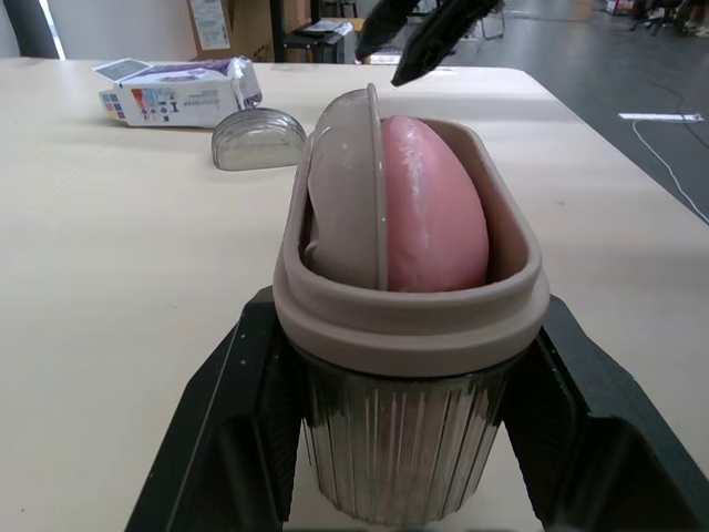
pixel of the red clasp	not in the image
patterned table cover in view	nope
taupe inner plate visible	yep
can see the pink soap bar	yep
